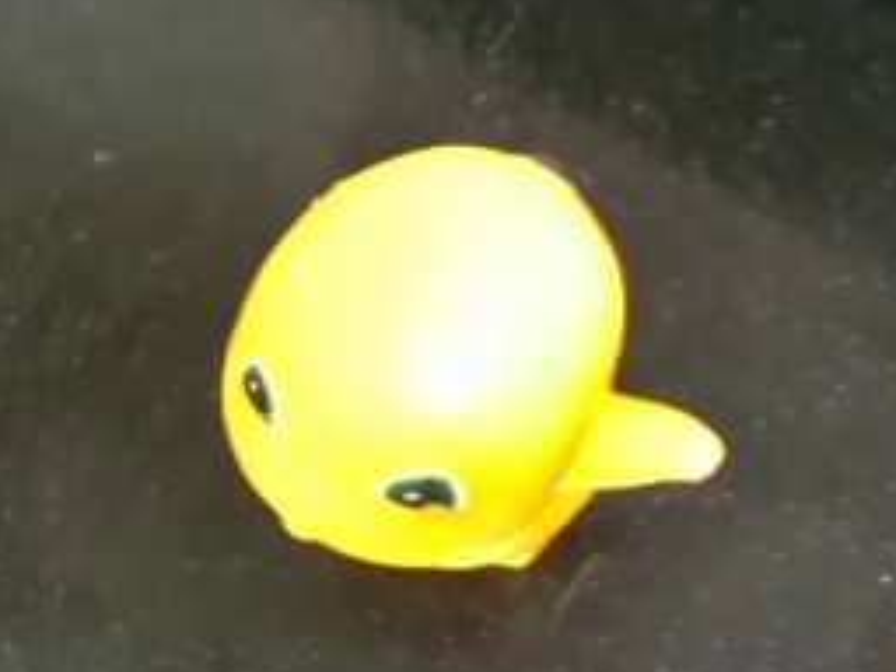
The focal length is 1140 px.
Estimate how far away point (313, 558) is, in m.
0.288
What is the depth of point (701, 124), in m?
0.327
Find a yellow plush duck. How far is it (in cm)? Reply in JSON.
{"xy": [435, 428], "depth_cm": 16.5}
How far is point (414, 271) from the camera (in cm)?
16.9
